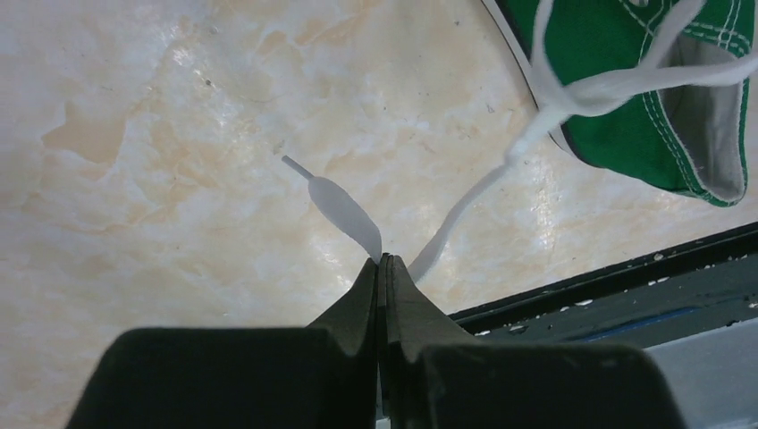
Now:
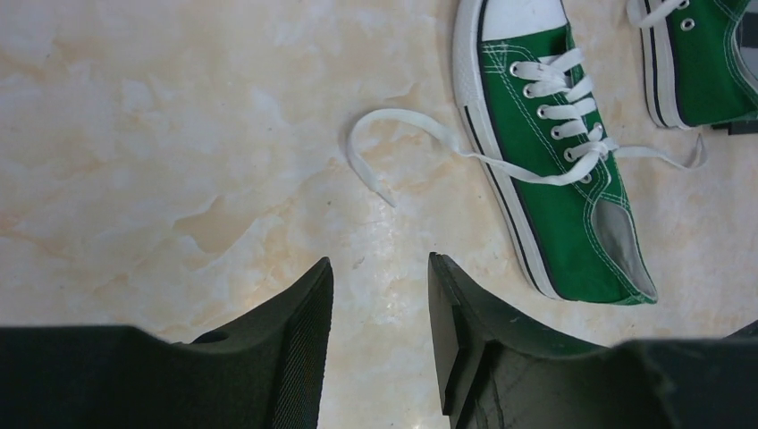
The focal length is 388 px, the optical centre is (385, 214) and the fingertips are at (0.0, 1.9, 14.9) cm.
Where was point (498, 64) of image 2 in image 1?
out of view
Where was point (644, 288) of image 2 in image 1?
[724, 179]
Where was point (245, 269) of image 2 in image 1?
[147, 172]
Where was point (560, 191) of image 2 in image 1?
[597, 17]
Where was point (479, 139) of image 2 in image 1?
out of view
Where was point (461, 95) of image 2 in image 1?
out of view
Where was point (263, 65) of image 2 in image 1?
out of view
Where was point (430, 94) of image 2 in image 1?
out of view
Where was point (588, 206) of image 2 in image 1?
[648, 39]
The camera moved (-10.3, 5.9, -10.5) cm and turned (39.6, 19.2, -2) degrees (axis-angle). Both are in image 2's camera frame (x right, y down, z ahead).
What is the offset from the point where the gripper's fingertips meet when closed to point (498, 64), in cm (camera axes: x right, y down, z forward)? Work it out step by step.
Match in image 1: out of view, so can't triangulate
Estimated depth ≈ 25.4 cm
Right of the camera = (x − centre x) × depth ÷ focal length = (498 − 385) × 25.4 ÷ 388 = 7.4 cm
Down from the camera = (y − centre y) × depth ÷ focal length = (64 − 214) × 25.4 ÷ 388 = -9.8 cm
Offset = (right, down, depth) − fingertips = (7.4, -9.8, 25.4) − (0.0, 1.9, 14.9) = (7.4, -11.7, 10.5) cm
Between the fingers? no
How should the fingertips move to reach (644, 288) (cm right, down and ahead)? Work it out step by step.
Match in image 1: (724, 179)
Lens distortion: small
Without the rotation = (724, 179) rotated by (-39.6, -19.2, 2) degrees = (575, 468)
Disparity in y = 468 − 288 = 180 px
Pixels from centre = 468 − 214 = 254 px
Depth = (focal length × move down − pixels from centre × move ahead) ÷ disparity = (388 × 5.9 − 254 × (-10.5)) ÷ 180 = (2289.2 − (-2667)) ÷ 180 = 4956.2 ÷ 180 = 27.5 cm
Right of the camera ≈ 18.6 cm
Down from the camera ≈ 5.3 cm
Offset = (right, down, depth) − fingertips = (18.6, 5.3, 27.5) − (0.0, 1.9, 14.9) = (18.6, 3.4, 12.6) cm
Between the fingers? no
